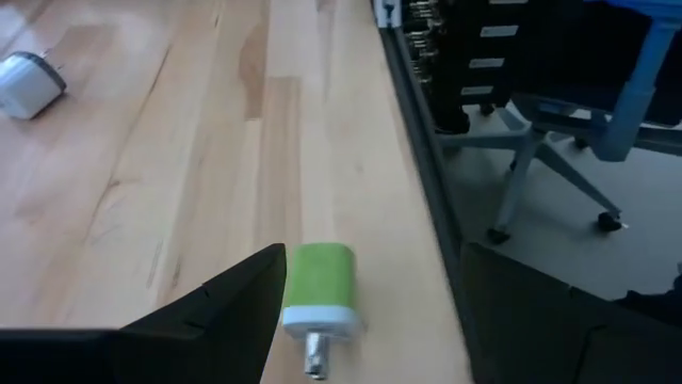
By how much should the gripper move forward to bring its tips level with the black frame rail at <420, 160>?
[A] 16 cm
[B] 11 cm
B
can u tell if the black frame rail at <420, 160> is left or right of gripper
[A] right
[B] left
A
